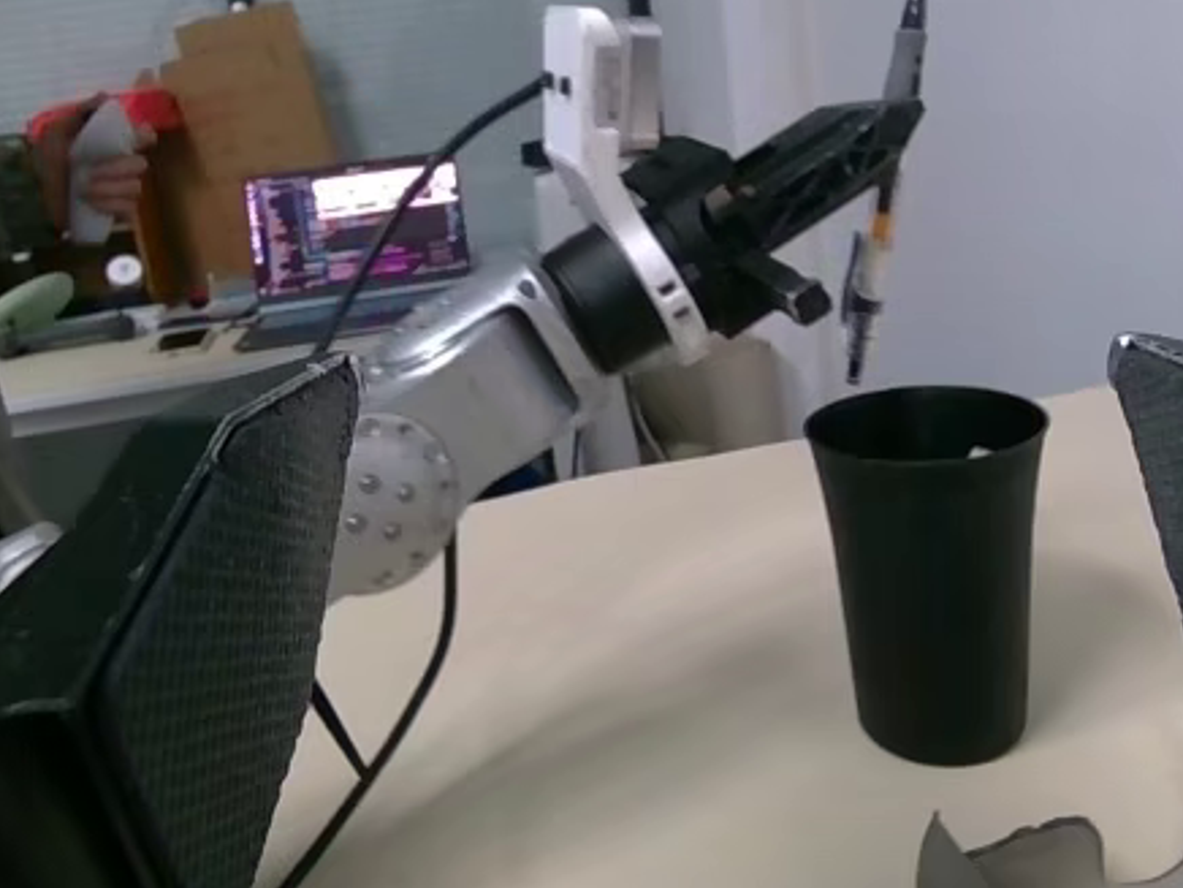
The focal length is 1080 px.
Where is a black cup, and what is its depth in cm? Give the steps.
Position in the image: (945, 682)
Opposite edges: (905, 757), (929, 385)
Span in the image = √((929 - 905)² + (757 - 385)²) = 373 px
True span ≈ 13.3 cm
Distance = focal length · true span / span in the image = 1080 · 13.3 / 373 = 38.5 cm
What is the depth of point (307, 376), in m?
0.090
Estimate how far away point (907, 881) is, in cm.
31.9
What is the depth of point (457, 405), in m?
0.338
